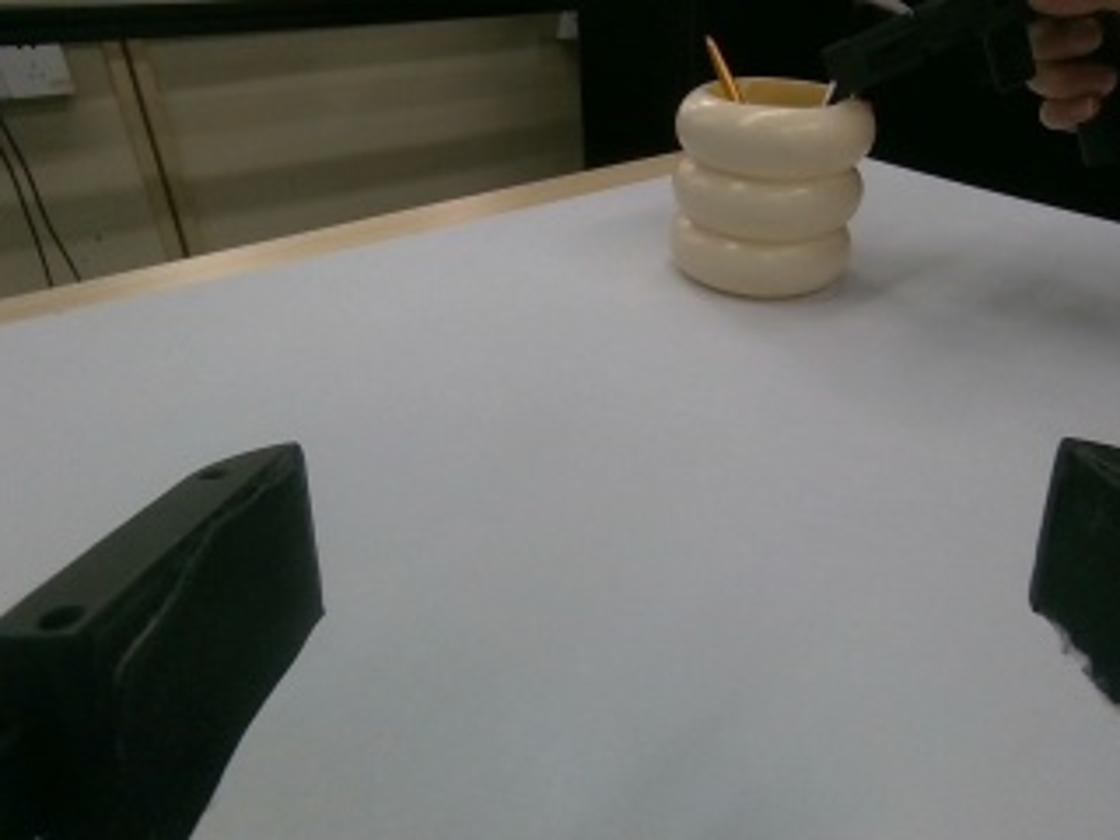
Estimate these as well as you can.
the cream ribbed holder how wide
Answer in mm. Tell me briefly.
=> That'd be about 99 mm.
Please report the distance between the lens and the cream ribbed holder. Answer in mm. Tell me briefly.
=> Approximately 381 mm.
